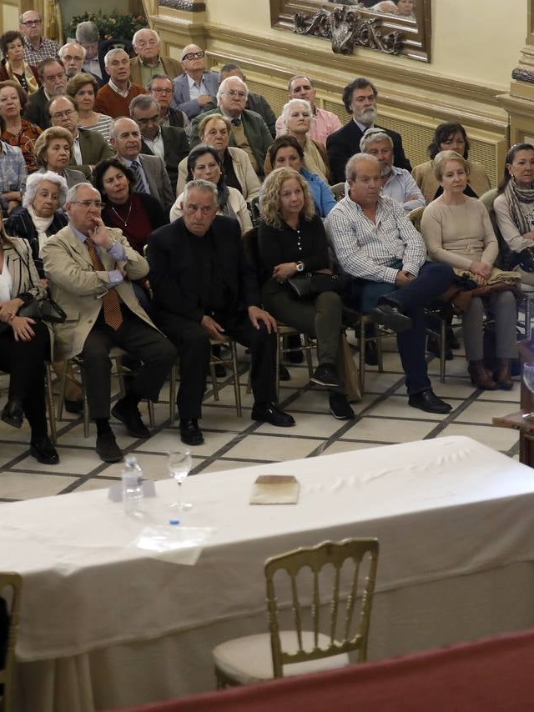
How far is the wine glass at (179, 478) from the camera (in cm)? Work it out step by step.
Edges: (179, 449), (179, 511)
Real span ≈ 18.3 cm
Apparent span = 511 - 449 = 62 px
Focal length ≈ 1420 px
Depth = focal length × real span / apparent span = 1420 × 18.3 / 62 = 419.1 cm
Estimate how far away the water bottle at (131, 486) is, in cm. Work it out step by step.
Edges: (132, 456), (133, 516)
Real span ≈ 17.7 cm
Apparent span = √((133 - 132)² + (516 - 456)²) = 60 px
Depth = focal length × real span / apparent span = 1420 × 17.7 / 60 = 418.9 cm
